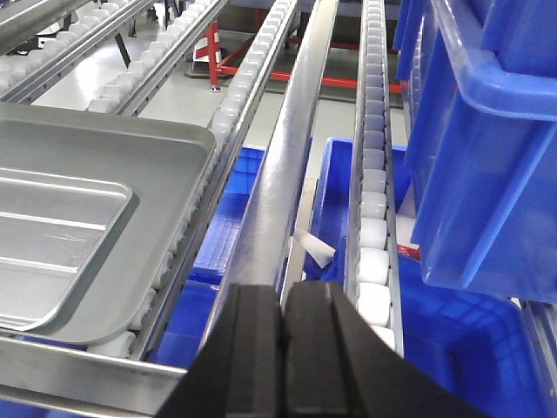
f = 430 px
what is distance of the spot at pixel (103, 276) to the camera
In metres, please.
0.313 metres
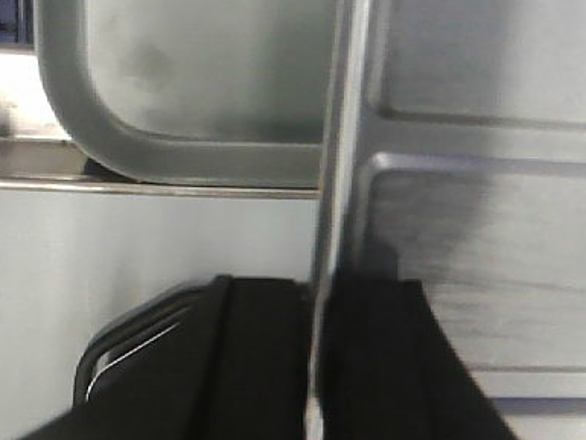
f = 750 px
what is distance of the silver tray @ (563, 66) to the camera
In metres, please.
0.123 metres
